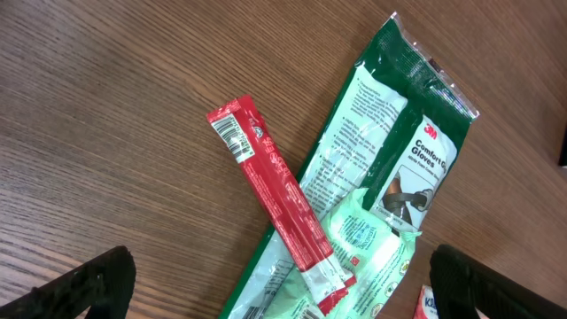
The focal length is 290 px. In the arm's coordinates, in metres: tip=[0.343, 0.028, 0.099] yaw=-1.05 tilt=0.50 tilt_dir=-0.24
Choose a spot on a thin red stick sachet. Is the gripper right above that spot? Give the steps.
Thin red stick sachet: pixel (275, 204)
Where the gripper would land: (225, 193)
Offset right in the image ≈ 0.028 m
Offset up in the image ≈ -0.005 m
Image right, in the arm's axes = (cos(yaw), sin(yaw)) = (cos(-1.05), sin(-1.05)) = (0.498, -0.867)
Image up, in the arm's axes = (-sin(yaw), cos(yaw)) = (0.867, 0.498)
Move = offset right * image right + offset up * image up = 0.028 * (0.498, -0.867) + (-0.005) * (0.867, 0.498) = (0.010, -0.027) m
Goal = tip + move = (0.343, 0.028) + (0.010, -0.027) = (0.353, 0.001) m
Length of the move = sqrt(0.010^2 + (-0.027)^2) = 0.029 m
Lined up (within 0.02 m)? 0.029 >= 0.02, so no
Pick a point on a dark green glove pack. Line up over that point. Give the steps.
Dark green glove pack: pixel (399, 159)
Where the gripper would land: (225, 193)
Offset right in the image ≈ 0.137 m
Offset up in the image ≈ 0.020 m
Image right, in the arm's axes = (cos(yaw), sin(yaw)) = (cos(-1.05), sin(-1.05)) = (0.498, -0.867)
Image up, in the arm's axes = (-sin(yaw), cos(yaw)) = (0.867, 0.498)
Move = offset right * image right + offset up * image up = 0.137 * (0.498, -0.867) + 0.020 * (0.867, 0.498) = (0.086, -0.109) m
Goal = tip + move = (0.343, 0.028) + (0.086, -0.109) = (0.429, -0.081) m
Length of the move = sqrt(0.086^2 + (-0.109)^2) = 0.139 m
Lined up before moving (within 0.02 m)? 0.139 >= 0.02, so no
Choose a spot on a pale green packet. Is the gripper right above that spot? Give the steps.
Pale green packet: pixel (362, 257)
Where the gripper would land: (225, 193)
Offset right in the image ≈ 0.089 m
Offset up in the image ≈ -0.045 m
Image right, in the arm's axes = (cos(yaw), sin(yaw)) = (cos(-1.05), sin(-1.05)) = (0.498, -0.867)
Image up, in the arm's axes = (-sin(yaw), cos(yaw)) = (0.867, 0.498)
Move = offset right * image right + offset up * image up = 0.089 * (0.498, -0.867) + (-0.045) * (0.867, 0.498) = (0.005, -0.100) m
Goal = tip + move = (0.343, 0.028) + (0.005, -0.100) = (0.348, -0.072) m
Length of the move = sqrt(0.005^2 + (-0.100)^2) = 0.100 m
Lined up (within 0.02 m)? 0.100 >= 0.02, so no
